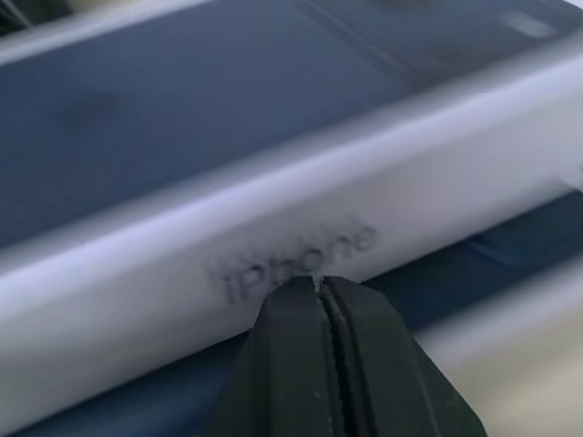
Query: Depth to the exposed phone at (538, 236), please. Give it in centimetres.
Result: 11.7 centimetres
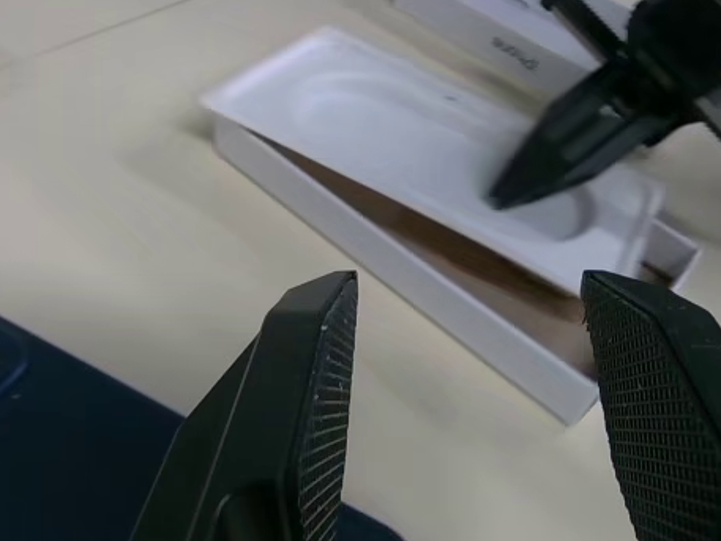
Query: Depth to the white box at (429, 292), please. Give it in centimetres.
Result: 21.1 centimetres
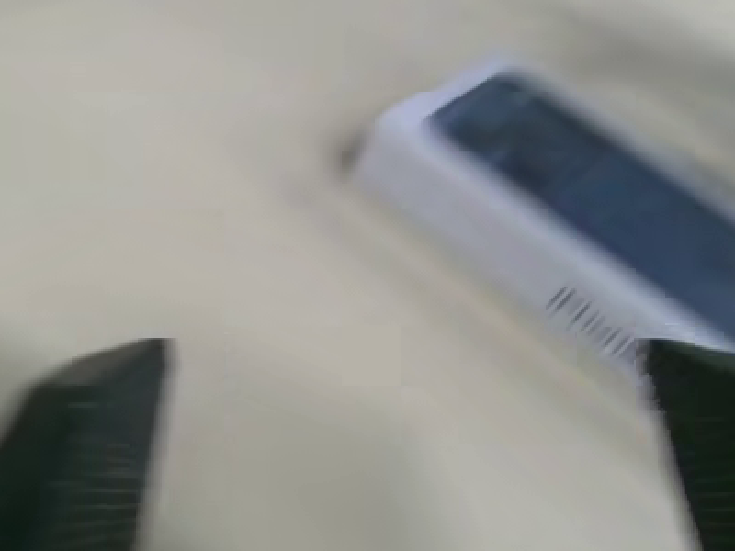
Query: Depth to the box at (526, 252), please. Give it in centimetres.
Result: 21.5 centimetres
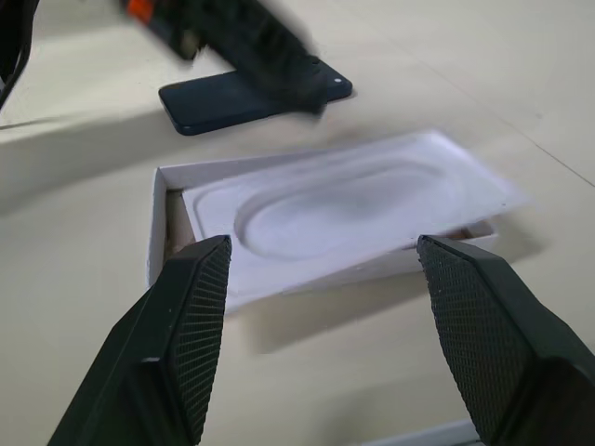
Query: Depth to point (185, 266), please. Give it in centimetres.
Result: 7.6 centimetres
